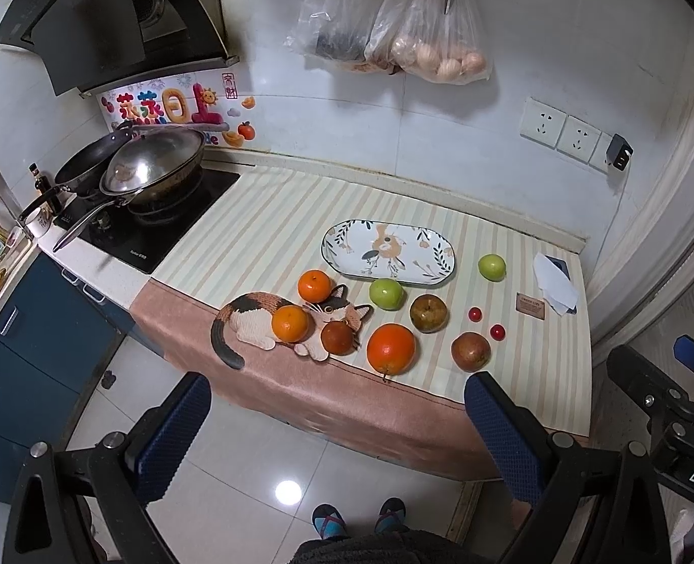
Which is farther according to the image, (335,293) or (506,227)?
(506,227)

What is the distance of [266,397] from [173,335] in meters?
0.218

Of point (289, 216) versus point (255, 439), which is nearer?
point (289, 216)

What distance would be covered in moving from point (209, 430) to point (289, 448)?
1.144ft

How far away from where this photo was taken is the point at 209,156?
888 millimetres

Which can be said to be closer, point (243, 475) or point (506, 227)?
point (506, 227)

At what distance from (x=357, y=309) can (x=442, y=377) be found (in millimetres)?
197

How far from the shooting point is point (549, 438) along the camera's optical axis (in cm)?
6.9

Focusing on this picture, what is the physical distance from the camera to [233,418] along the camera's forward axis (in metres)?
1.130

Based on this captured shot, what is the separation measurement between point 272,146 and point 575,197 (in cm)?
81.2

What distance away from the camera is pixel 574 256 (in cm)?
66.0

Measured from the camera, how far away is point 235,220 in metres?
0.716

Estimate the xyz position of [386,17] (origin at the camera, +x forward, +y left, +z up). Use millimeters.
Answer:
(372, -71, 437)

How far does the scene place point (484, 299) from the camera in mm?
583

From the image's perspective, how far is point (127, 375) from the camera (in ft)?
3.952

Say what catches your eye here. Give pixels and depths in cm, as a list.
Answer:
- cat-shaped coaster [253, 317]: 55.5 cm
- empty oval patterned plate [440, 271]: 60.7 cm
- lidded wok [151, 167]: 59.7 cm
- brown pear [428, 313]: 50.5 cm

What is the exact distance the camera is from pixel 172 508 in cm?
86.2

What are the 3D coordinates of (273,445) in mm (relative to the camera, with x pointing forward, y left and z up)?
(1080, 284, -645)
